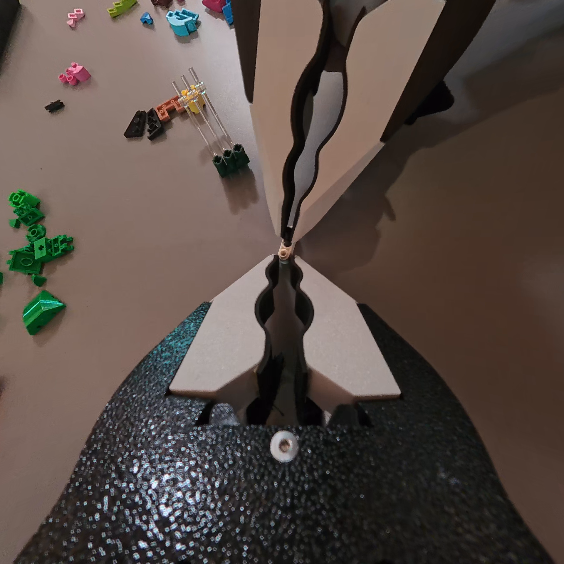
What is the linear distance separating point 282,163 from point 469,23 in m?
0.075

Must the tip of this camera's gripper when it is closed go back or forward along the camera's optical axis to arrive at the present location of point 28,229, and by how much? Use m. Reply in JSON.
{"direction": "forward", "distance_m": 0.047}

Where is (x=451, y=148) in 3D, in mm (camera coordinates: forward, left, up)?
(155, -111, 88)

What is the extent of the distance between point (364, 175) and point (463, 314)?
105mm

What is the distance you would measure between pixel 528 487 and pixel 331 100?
0.255m

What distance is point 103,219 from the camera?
18.9 cm

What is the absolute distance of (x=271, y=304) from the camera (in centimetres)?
10.9

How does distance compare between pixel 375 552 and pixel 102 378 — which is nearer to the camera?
pixel 375 552

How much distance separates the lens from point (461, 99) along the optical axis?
16.2cm

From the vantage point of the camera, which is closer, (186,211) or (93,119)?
(186,211)

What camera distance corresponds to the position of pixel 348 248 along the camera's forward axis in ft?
0.496

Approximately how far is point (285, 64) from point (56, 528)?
14.7 cm

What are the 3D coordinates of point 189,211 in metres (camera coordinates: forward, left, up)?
(0.177, 0.069, 0.052)

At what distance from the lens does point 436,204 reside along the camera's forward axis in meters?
0.148

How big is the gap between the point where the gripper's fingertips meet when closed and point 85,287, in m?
0.150

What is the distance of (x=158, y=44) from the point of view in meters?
0.227

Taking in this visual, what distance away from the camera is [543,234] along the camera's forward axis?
13.4cm

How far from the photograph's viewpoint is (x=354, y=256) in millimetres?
149

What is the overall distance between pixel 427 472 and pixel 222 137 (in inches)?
8.76

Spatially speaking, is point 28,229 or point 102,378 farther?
point 28,229

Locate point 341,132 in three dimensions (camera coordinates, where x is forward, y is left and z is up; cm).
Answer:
(9.9, -2.5, 6.3)

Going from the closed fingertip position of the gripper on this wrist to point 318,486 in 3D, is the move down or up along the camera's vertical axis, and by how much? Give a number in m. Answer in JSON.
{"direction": "down", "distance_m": 0.053}

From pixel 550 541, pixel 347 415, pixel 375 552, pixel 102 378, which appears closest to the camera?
pixel 375 552

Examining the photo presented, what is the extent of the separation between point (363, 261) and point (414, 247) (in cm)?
3.1

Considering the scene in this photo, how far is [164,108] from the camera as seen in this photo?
7.82 inches

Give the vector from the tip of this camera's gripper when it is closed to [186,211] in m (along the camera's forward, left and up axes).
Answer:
(0.026, 0.072, 0.038)

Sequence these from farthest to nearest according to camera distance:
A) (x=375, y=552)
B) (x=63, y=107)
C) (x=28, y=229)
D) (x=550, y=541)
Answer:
(x=63, y=107) > (x=28, y=229) > (x=550, y=541) > (x=375, y=552)
